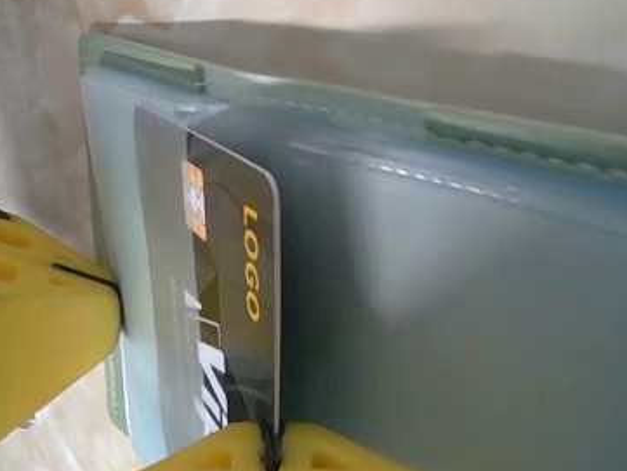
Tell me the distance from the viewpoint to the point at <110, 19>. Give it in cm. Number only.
14.4
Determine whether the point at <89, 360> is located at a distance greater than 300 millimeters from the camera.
no
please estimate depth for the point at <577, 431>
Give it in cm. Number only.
8.0
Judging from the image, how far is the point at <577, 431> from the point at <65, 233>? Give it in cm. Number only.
15.0
